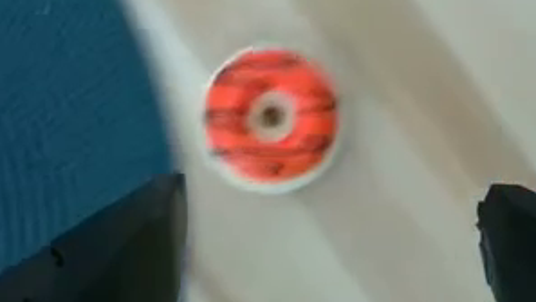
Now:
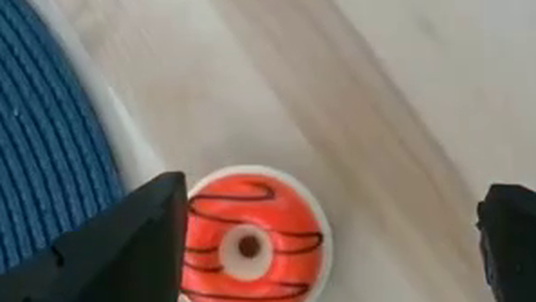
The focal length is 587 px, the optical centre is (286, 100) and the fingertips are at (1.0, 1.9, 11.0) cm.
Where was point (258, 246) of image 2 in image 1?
[281, 116]
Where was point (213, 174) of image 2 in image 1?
[239, 51]
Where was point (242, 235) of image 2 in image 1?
[267, 105]
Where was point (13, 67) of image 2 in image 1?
out of view
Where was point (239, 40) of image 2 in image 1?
out of view
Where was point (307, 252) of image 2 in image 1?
[325, 117]
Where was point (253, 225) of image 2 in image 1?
[276, 96]
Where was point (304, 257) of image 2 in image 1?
[322, 121]
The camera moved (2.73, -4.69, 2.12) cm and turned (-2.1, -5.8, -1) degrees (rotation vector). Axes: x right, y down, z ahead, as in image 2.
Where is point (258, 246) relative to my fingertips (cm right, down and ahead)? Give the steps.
Same point in image 1: (281, 116)
Lens distortion: small
Without the rotation = (281, 116) rotated by (2.1, 5.8, 1) degrees = (340, 95)
Disparity in y = 95 − 246 = -151 px
Pixels from centre = 95 − 100 = -5 px
Depth = (focal length × move down − pixels from centre × move ahead) / disparity = (587 × (-4.69) − (-5) × 2.12) / (-151) = (-2753.03 − (-10.6)) / (-151) = -2742.43 / (-151) = 18.2 cm
Right of the camera = (x − centre x) × depth / focal length = (258 − 286) × 18.2 / 587 = -0.9 cm
Down from the camera = (y − centre y) × depth / focal length = (246 − 100) × 18.2 / 587 = 4.5 cm
Offset = (right, down, depth) − fingertips = (-0.9, 4.5, 18.2) − (1.0, 1.9, 11.0) = (-1.9, 2.6, 7.2) cm
Between the fingers? no
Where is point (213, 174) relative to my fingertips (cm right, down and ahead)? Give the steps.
Same point in image 1: (239, 51)
Lens distortion: small
Without the rotation = (239, 51) rotated by (2.1, 5.8, 1) degrees = (300, 29)
Disparity in y = 29 − 174 = -145 px
Pixels from centre = 29 − 100 = -71 px
Depth = (focal length × move down − pixels from centre × move ahead) / disparity = (587 × (-4.69) − (-71) × 2.12) / (-145) = (-2753.03 − (-150.52)) / (-145) = -2602.51 / (-145) = 17.9 cm
Right of the camera = (x − centre x) × depth / focal length = (213 − 286) × 17.9 / 587 = -2.2 cm
Down from the camera = (y − centre y) × depth / focal length = (174 − 100) × 17.9 / 587 = 2.3 cm
Offset = (right, down, depth) − fingertips = (-2.2, 2.3, 17.9) − (1.0, 1.9, 11.0) = (-3.2, 0.4, 6.9) cm
Between the fingers? no
